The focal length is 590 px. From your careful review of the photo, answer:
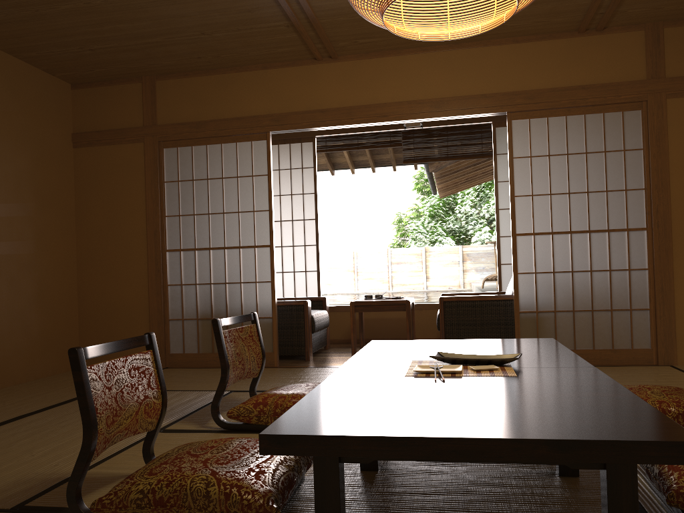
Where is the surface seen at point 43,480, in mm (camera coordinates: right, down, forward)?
(-1130, 802, 2239)

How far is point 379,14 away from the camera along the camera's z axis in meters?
2.24

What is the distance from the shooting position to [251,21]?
4.06 metres

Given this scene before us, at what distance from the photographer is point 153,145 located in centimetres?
506

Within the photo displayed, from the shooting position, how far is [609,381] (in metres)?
1.95

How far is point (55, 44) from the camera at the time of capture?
14.2ft

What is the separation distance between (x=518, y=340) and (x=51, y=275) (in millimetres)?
3764

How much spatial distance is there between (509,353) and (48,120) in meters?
4.21

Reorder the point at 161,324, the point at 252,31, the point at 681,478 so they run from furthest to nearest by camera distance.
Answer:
1. the point at 161,324
2. the point at 252,31
3. the point at 681,478

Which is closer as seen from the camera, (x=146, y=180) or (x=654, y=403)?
(x=654, y=403)

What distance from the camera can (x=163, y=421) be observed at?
3.12m

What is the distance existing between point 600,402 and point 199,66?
14.0 ft

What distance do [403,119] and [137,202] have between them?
93.0 inches

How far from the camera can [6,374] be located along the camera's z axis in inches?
171

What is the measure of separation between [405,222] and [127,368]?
1901 centimetres

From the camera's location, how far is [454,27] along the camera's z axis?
8.32 feet

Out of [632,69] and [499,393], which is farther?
[632,69]

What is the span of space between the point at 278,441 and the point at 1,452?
186 centimetres

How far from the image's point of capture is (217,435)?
2.80 meters

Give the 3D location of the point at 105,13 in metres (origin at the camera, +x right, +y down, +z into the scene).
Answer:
(-1.54, -1.67, 3.87)

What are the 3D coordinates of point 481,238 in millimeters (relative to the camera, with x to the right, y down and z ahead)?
(3793, -801, 16054)

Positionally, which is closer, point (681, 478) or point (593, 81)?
point (681, 478)

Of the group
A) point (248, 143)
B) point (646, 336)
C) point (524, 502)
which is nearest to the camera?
point (524, 502)
